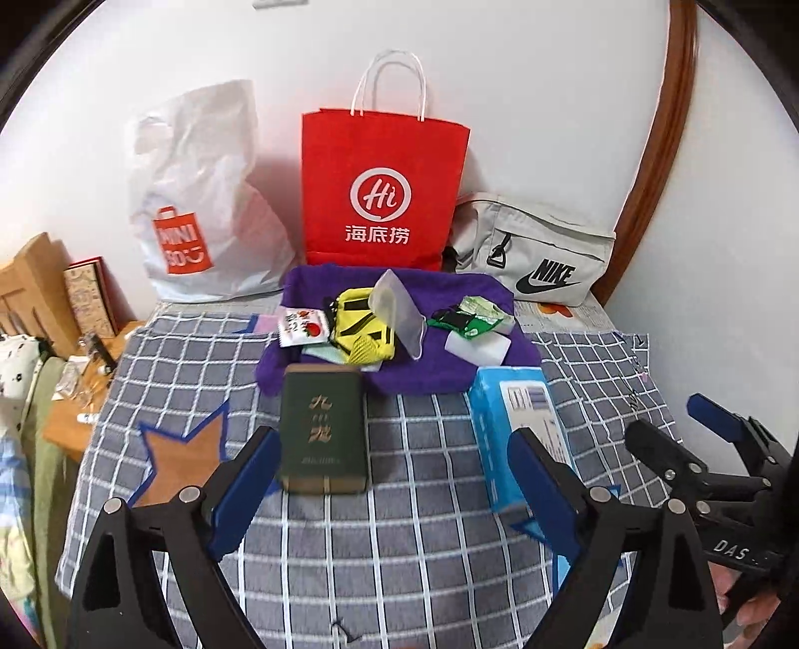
**Question:** To pick up the small snack packet near (300, 325), how wide is it across (centimeters)?
**Answer:** 6.5

**Question:** What's the camera's distance to the red paper bag near (381, 176) (centimeters)?
**Answer:** 37.9

**Question:** Tell me how far into the scene the purple cloth near (437, 379) sits, measured from the camera. Answer in centimeters.
**Answer:** 35.1

